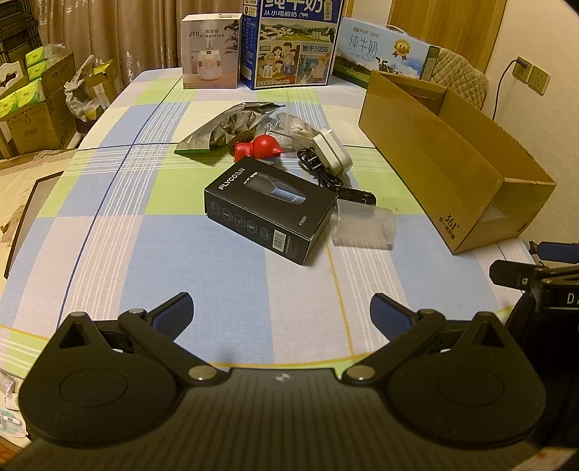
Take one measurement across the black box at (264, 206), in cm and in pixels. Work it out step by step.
Real size ≈ 8.9 cm
Edge pixels: (249, 239), (283, 170)
Size in pixels = √((283 - 249)² + (239 - 170)²) = 77 px
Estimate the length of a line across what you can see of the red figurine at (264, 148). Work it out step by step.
Real size ≈ 6.7 cm
Edge pixels: (234, 147), (281, 149)
Size in pixels = √((281 - 234)² + (149 - 147)²) = 47 px
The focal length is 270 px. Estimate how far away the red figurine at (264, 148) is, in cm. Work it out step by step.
Distance = focal length · real size / size in pixels = 270 · 6.7 / 47 = 38.5 cm
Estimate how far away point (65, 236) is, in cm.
26.6
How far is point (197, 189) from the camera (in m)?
0.347
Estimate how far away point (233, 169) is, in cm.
30.7
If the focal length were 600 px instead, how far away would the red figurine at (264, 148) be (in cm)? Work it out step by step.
Distance = focal length · real size / size in pixels = 600 · 6.7 / 47 = 85.5 cm
